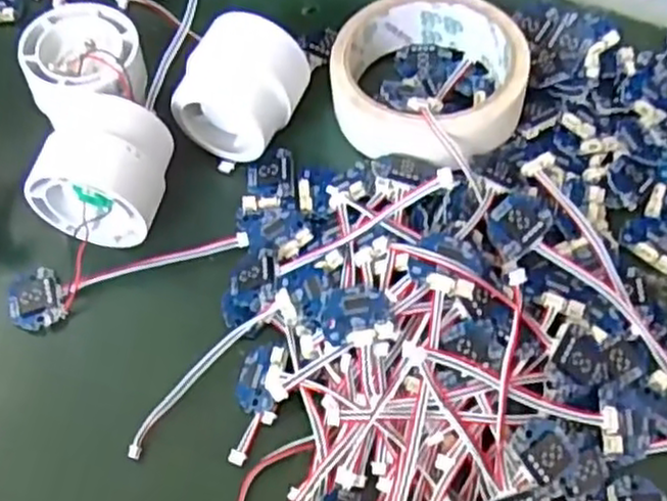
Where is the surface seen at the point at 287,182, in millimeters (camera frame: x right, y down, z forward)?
(-22, -33, 368)

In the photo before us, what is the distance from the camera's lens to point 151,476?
30.0 centimetres

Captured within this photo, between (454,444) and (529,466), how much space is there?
1.16 inches

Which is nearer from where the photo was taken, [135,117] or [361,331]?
[361,331]

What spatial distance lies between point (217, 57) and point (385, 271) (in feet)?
0.445

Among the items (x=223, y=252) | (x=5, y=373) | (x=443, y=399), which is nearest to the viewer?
(x=443, y=399)

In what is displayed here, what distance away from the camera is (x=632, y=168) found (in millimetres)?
370

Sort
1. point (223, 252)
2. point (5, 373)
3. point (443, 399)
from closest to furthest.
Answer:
point (443, 399) → point (5, 373) → point (223, 252)

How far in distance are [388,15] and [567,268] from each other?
0.524ft

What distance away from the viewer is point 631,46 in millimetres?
410

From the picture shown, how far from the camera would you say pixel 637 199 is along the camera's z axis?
36.5 centimetres

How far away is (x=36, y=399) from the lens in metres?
0.311

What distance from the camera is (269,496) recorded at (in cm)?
29.3

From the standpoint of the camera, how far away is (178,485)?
0.972 ft

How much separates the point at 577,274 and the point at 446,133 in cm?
8.5

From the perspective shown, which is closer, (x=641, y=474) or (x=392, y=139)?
(x=641, y=474)

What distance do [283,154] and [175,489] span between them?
16.7 centimetres

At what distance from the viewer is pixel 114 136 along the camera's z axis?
0.313m

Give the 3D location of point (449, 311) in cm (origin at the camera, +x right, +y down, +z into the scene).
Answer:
(4.6, 2.4, 30.2)

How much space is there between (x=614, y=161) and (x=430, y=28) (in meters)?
0.117

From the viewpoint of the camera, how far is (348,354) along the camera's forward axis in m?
0.296

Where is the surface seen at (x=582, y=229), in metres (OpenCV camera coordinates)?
(0.112, -0.009, 0.345)

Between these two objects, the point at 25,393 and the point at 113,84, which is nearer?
the point at 25,393
